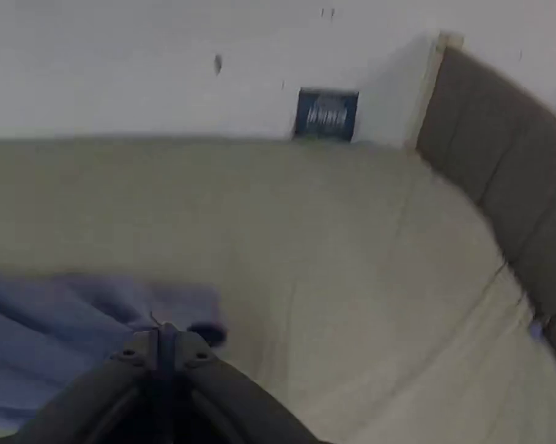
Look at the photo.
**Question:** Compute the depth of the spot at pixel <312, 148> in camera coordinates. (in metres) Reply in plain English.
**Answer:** The z-distance from the camera to the spot at pixel <312, 148> is 0.902 metres.

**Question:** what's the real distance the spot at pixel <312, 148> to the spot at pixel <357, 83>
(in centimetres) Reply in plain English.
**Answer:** Straight-line distance, the spot at pixel <312, 148> to the spot at pixel <357, 83>: 23.1 centimetres.

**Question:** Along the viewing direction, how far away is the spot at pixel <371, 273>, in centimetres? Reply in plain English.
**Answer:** The spot at pixel <371, 273> has a depth from the camera of 57.8 centimetres.

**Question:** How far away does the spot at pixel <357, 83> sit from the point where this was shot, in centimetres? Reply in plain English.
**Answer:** Seen from the camera, the spot at pixel <357, 83> lies at a depth of 91.3 centimetres.

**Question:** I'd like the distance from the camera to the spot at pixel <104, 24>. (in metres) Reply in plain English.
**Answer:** The spot at pixel <104, 24> sits 0.659 metres from the camera.

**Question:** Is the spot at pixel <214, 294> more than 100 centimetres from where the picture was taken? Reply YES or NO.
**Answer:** NO

